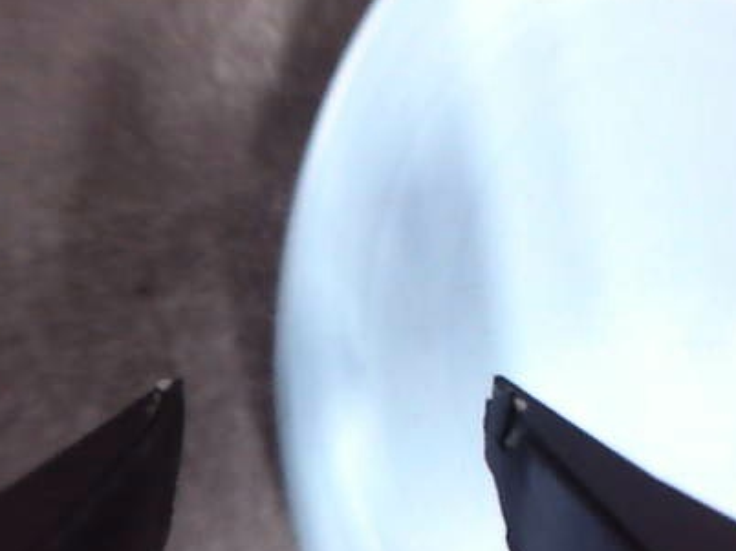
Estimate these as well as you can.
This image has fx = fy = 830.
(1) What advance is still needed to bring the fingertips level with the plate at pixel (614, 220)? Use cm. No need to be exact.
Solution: Around 4 centimetres forward.
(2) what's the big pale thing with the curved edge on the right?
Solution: It looks like a white plate or shallow dish, only partly in view.
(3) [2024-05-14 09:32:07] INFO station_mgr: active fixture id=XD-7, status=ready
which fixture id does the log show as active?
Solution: The active fixture id is XD-7.
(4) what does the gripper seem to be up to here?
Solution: Possibly lining up to grasp a rim
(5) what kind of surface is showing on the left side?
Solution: It's a mottled brown surface, a bit blurry.
